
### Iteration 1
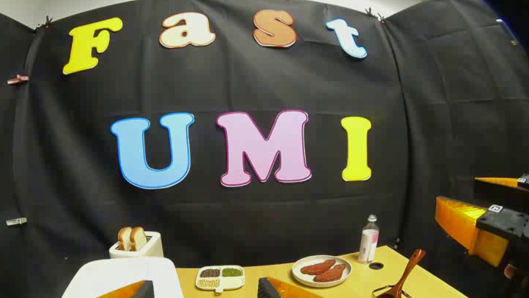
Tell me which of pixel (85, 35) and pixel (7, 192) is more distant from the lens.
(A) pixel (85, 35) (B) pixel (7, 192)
(A) pixel (85, 35)
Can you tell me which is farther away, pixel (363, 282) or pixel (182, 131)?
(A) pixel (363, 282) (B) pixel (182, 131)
(B) pixel (182, 131)
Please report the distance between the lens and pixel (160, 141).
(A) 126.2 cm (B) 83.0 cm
(B) 83.0 cm

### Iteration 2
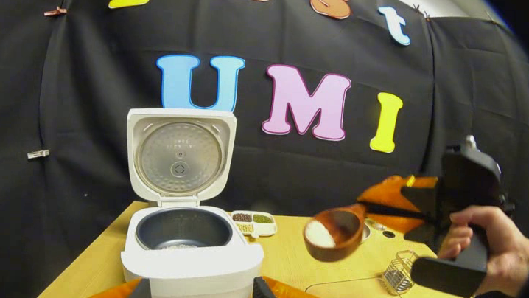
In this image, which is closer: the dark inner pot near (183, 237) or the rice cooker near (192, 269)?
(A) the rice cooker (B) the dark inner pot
(A) the rice cooker

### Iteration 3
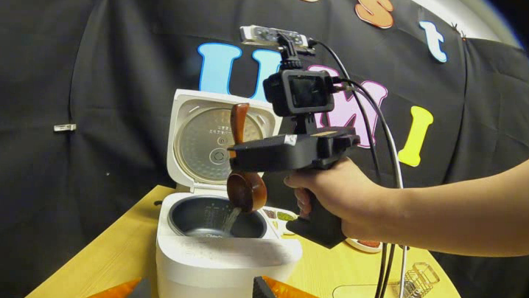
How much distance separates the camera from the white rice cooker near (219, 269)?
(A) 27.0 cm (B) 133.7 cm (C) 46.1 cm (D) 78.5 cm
(A) 27.0 cm
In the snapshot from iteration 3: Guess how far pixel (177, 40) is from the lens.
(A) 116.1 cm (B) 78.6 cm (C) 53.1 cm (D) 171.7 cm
(B) 78.6 cm

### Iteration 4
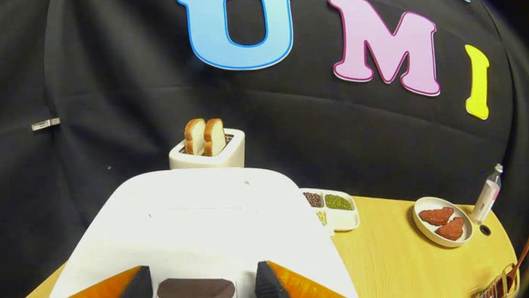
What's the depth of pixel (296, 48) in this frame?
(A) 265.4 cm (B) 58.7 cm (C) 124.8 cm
(B) 58.7 cm
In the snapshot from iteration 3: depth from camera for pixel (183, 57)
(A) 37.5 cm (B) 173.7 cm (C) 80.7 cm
(C) 80.7 cm
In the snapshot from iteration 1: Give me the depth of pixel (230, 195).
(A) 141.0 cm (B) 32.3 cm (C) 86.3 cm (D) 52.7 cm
(C) 86.3 cm
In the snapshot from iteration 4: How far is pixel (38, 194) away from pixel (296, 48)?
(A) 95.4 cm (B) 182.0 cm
(A) 95.4 cm
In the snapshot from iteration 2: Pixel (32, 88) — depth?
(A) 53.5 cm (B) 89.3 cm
(A) 53.5 cm
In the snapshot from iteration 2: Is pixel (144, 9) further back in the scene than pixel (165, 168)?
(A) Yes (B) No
(A) Yes
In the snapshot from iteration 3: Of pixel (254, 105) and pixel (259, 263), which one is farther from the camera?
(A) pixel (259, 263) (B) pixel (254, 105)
(B) pixel (254, 105)
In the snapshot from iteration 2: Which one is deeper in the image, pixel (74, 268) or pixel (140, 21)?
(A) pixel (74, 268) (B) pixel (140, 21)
(B) pixel (140, 21)
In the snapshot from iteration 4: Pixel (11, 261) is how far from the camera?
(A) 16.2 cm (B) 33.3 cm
(B) 33.3 cm
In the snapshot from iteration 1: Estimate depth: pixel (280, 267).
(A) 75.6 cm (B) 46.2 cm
(A) 75.6 cm
